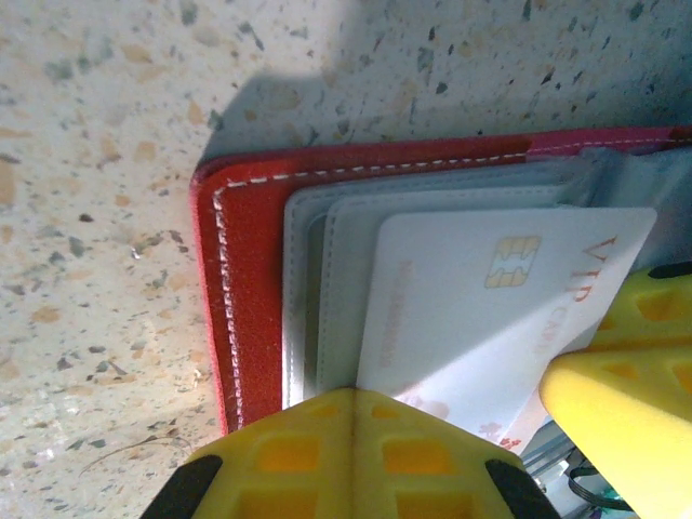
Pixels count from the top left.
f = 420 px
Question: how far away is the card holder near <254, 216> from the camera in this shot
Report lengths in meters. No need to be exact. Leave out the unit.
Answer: 0.06

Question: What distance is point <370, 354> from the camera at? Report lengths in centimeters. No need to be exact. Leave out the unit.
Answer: 8

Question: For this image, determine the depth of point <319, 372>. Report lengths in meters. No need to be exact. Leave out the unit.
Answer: 0.08

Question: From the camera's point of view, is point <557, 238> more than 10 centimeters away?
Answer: No.

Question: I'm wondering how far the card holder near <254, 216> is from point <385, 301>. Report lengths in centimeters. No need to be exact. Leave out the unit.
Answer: 3

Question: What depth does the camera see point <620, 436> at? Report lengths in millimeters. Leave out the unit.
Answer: 88

